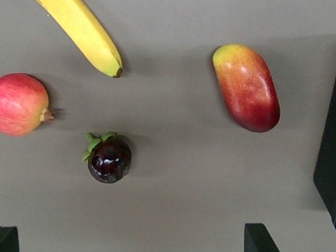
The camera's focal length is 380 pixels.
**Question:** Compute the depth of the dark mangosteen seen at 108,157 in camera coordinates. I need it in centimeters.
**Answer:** Estimated at 49.5 cm.

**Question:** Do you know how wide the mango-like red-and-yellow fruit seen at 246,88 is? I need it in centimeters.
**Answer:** About 6.4 cm.

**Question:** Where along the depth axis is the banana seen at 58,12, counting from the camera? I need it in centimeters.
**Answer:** 46.1 cm, roughly.

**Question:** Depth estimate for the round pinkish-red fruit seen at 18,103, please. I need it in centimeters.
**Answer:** 46.0 cm from the camera.

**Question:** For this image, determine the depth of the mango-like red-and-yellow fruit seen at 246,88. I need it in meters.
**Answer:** 0.457 m, roughly.

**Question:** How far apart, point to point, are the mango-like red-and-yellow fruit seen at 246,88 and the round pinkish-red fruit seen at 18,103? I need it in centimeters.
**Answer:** roughly 27.4 cm

